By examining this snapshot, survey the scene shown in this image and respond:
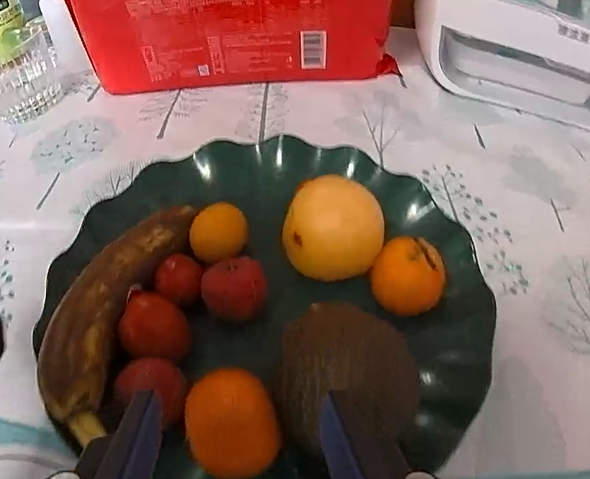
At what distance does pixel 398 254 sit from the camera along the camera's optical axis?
0.212m

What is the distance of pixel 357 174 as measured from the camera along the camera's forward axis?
0.273 m

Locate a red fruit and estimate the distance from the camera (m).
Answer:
[151, 378], 0.170 m

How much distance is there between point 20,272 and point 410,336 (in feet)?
0.819

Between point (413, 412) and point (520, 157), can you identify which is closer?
point (413, 412)

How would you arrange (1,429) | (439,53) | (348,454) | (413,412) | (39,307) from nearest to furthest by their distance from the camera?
(348,454), (413,412), (1,429), (39,307), (439,53)

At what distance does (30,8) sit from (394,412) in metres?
0.602

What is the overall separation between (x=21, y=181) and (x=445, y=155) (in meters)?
0.348

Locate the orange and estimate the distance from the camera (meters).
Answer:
(232, 424), 0.151 meters

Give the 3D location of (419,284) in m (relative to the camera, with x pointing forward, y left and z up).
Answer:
(0.205, -0.061, -0.021)

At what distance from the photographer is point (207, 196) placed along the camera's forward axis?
27.2 cm

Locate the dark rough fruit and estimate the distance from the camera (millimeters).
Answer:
[345, 360], 152 millimeters

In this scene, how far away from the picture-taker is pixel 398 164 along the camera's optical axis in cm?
31.3

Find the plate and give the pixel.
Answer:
[268, 169]

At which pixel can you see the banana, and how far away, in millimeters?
(105, 304), 191 millimeters

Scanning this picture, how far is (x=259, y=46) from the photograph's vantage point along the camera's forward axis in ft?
1.164

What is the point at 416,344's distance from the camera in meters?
0.205

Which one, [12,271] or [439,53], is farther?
[439,53]

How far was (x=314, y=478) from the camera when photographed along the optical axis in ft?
0.546

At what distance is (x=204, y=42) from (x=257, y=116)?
0.276 ft

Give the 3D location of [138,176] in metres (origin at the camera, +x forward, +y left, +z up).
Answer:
(0.267, 0.100, 0.042)

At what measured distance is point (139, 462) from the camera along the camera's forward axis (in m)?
0.081
